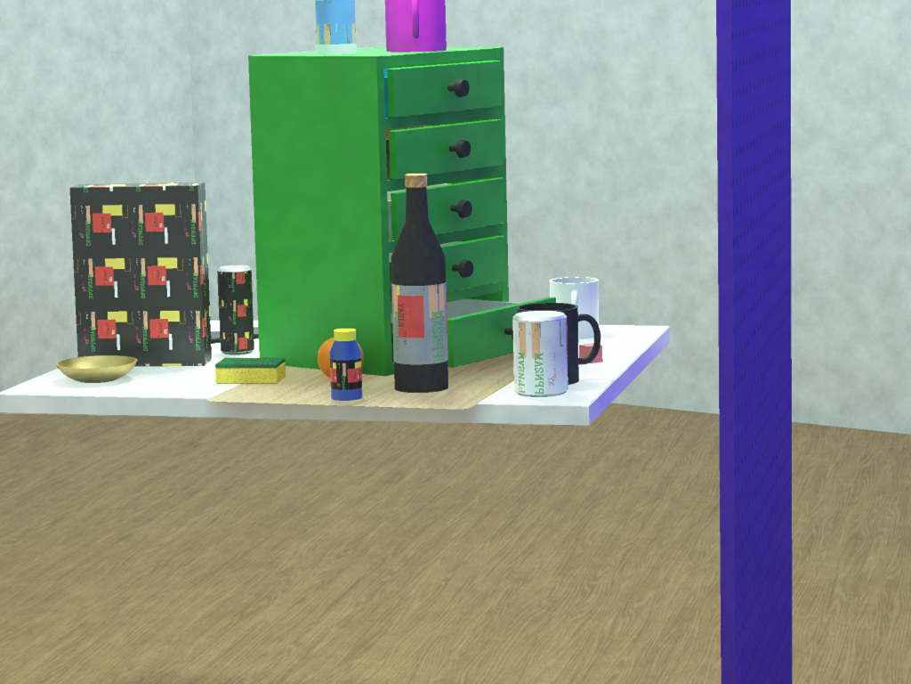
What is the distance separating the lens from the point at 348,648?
442.6 cm

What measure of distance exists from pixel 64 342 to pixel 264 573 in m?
2.462

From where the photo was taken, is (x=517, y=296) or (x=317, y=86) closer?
(x=317, y=86)

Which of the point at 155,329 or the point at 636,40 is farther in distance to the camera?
the point at 636,40

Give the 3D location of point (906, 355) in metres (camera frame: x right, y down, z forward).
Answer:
(1.170, 0.036, 6.262)

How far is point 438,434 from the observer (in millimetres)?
6441

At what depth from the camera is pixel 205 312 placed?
143.39 inches

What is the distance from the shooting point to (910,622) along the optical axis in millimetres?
4507

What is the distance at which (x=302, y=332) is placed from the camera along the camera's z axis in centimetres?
358.5

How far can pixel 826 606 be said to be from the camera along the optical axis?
15.199 ft

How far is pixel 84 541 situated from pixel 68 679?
105.4 cm

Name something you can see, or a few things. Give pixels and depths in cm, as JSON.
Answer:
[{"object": "bottle", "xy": [345, 366], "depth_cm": 330.3}, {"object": "bowl", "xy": [96, 368], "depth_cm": 346.9}]

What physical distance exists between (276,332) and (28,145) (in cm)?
367.3

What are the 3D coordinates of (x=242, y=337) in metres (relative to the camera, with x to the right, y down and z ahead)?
(-0.329, -0.008, 3.725)

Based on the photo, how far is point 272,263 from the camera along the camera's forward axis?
3601mm

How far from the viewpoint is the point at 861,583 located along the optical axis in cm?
479.8

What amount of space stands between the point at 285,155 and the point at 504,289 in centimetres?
41.6
